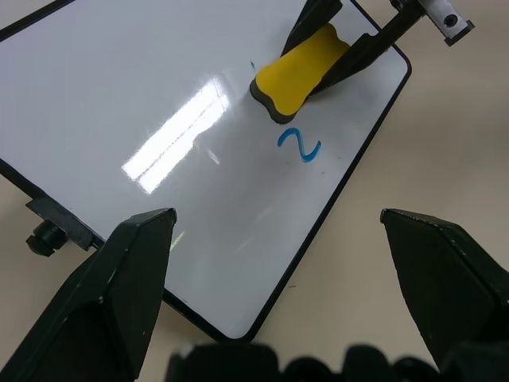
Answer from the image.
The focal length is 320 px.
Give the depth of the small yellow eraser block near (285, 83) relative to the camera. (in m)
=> It's about 0.192 m away.
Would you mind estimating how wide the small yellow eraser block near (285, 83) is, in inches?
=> I'd say 1.1 in.
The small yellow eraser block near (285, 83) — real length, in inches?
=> It comes to about 2.7 in.
